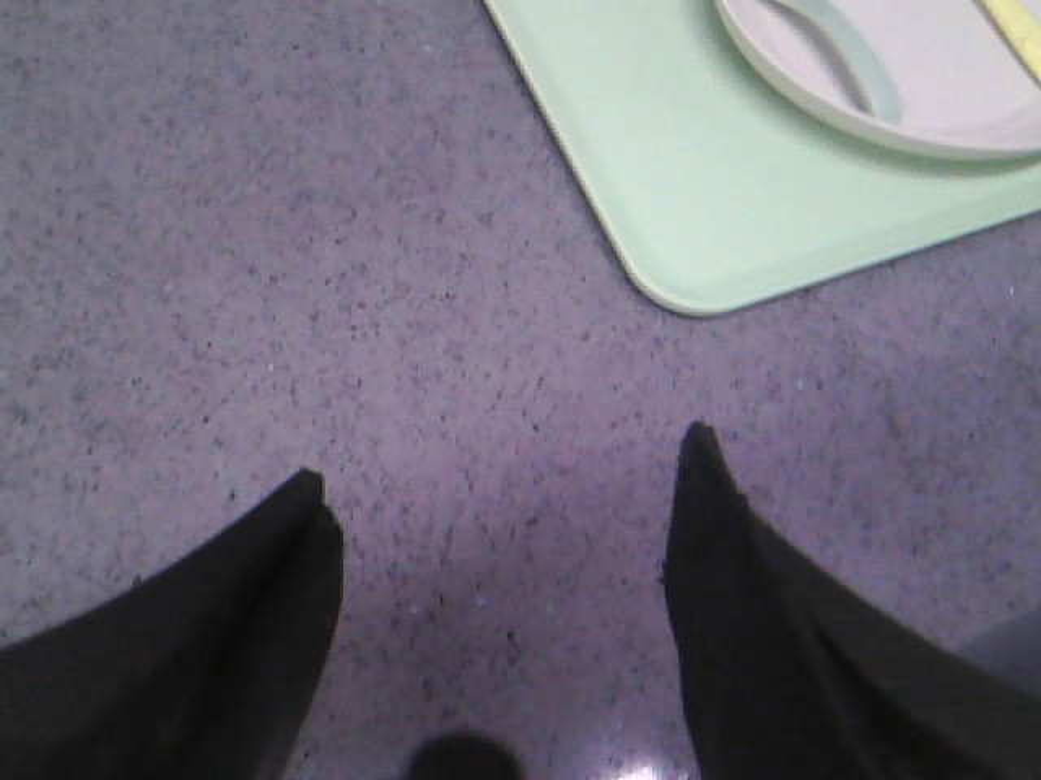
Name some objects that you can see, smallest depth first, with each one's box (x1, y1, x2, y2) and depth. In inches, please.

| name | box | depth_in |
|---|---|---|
| light green tray | [485, 0, 1041, 315] | 14.5 |
| light green utensil | [771, 0, 903, 124] | 15.9 |

